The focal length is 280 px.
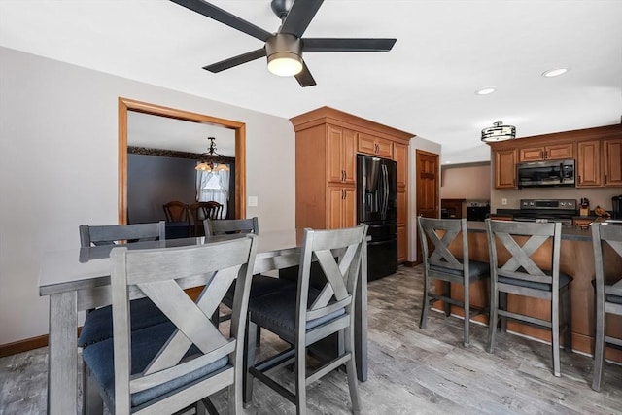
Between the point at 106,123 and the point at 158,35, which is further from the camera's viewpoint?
the point at 106,123

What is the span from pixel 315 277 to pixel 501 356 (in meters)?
1.47

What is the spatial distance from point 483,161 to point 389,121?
4.71 meters

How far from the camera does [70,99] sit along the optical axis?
2.35m

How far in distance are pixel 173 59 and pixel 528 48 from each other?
272 cm

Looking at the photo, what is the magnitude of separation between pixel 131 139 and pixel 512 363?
21.3 feet

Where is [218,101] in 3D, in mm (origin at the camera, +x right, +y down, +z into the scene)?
(-1038, -1185, 3182)

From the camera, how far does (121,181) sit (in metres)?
2.60

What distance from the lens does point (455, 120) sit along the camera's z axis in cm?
400

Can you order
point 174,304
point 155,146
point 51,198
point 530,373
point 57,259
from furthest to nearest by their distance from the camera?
point 155,146
point 51,198
point 530,373
point 57,259
point 174,304

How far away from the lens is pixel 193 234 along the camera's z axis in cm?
478

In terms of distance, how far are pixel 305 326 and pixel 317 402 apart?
2.00 ft

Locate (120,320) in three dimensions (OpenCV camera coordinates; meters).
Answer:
(-0.51, 0.30, 0.76)

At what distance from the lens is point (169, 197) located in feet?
24.1

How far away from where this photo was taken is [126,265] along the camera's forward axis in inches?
28.9

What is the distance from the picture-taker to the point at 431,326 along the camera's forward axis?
2512 mm

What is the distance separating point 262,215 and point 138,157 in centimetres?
499

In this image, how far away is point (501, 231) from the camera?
1979mm

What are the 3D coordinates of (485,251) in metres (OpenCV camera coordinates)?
(1.58, 0.40, 2.57)

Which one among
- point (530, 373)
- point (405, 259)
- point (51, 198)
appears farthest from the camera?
point (405, 259)

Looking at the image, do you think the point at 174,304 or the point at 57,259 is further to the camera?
the point at 57,259

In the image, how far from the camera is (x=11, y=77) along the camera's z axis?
7.00 ft
